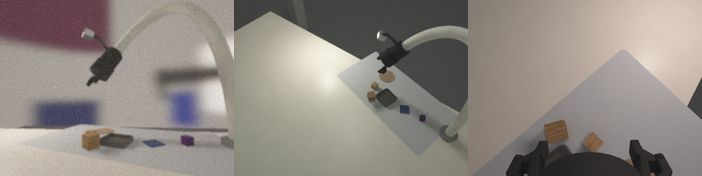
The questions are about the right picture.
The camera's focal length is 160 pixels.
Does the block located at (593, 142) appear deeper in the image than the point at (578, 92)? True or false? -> false
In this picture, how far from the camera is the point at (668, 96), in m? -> 0.379 m
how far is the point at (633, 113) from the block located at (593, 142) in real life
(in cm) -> 12.2 cm
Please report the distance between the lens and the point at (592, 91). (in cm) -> 39.0 cm
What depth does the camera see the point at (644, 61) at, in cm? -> 40.8 cm
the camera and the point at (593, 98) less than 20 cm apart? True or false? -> false
